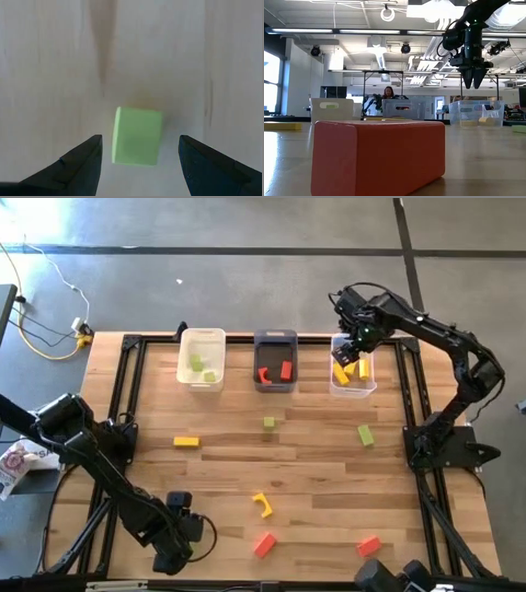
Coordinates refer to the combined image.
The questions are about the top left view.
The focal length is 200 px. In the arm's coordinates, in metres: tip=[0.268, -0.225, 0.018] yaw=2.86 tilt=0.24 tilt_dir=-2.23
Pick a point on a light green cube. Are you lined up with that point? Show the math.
Light green cube: pixel (136, 136)
Going straight down, the gripper lands at: (139, 137)
Error right in the picture ~ -0.002 m
Error up in the picture ~ 0.000 m
Picture right, in the arm's axes = (cos(yaw), sin(yaw)) = (cos(2.86), sin(2.86)) = (-0.961, 0.278)
Picture up, in the arm's axes = (-sin(yaw), cos(yaw)) = (-0.278, -0.961)
Move = error right * picture right + error up * picture up = -0.002 * (-0.961, 0.278) + 0.000 * (-0.278, -0.961) = (0.002, -0.001) m
New position = tip + move = (0.268, -0.225) + (0.002, -0.001) = (0.270, -0.226) m
Distance to move = sqrt(0.002**2 + (-0.001)**2) = 0.002 m
Lined up (within 0.02 m)? 0.002 < 0.02, so yes
